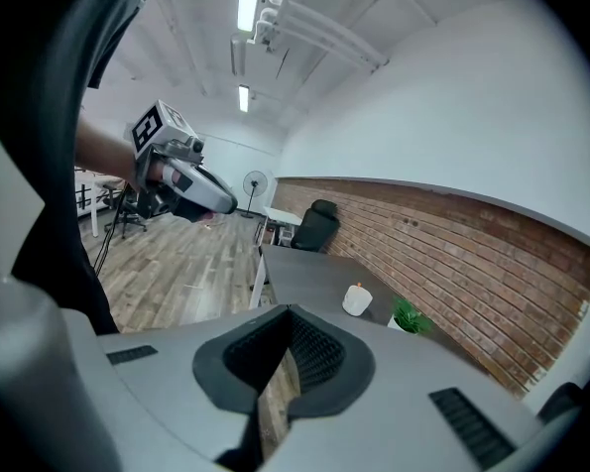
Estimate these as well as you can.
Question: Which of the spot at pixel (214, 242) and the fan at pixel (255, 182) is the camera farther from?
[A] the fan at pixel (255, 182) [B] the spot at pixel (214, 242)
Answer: A

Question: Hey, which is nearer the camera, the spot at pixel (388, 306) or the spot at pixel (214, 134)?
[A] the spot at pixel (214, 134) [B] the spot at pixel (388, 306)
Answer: B

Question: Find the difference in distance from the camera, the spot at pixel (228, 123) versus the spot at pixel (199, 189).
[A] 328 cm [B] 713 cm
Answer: A

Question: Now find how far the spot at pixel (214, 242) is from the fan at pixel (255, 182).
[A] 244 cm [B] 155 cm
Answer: A

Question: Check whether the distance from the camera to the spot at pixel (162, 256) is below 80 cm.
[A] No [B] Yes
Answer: A

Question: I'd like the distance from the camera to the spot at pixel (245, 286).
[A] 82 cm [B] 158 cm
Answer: B

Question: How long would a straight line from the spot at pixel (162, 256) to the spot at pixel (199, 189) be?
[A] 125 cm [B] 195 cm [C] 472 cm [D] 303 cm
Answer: B

